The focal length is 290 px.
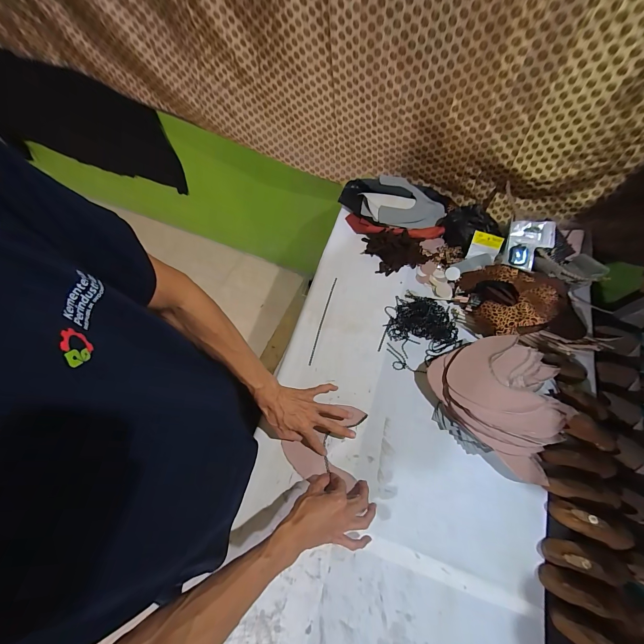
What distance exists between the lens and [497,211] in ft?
2.817

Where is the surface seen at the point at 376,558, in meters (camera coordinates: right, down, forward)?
(0.098, 0.422, 0.510)

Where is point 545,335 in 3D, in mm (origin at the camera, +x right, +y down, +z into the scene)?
(512, 31, 655)

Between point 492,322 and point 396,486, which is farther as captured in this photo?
point 492,322

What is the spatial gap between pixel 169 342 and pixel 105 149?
67.86 inches

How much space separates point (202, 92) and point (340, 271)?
0.738 m

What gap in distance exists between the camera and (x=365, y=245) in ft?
2.599

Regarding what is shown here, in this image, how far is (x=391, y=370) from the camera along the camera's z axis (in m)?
0.652

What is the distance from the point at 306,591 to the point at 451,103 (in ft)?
3.387

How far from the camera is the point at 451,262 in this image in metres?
0.744

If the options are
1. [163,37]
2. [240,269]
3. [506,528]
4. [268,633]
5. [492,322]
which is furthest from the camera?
[240,269]

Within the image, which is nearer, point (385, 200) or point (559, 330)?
point (559, 330)

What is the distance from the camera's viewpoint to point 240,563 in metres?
0.370

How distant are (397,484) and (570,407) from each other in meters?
0.370

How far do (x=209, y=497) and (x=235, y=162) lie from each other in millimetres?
1218

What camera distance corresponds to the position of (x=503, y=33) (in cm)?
53.6

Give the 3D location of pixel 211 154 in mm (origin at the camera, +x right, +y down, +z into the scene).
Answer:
(-461, -695, 1189)

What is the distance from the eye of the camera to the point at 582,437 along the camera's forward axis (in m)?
0.581

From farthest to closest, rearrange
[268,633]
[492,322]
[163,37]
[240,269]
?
[240,269] > [163,37] > [492,322] > [268,633]

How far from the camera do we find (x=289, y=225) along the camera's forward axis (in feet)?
4.703

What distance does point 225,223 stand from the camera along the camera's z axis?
1.621m

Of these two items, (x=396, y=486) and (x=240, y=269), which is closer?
(x=396, y=486)

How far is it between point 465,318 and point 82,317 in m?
0.704
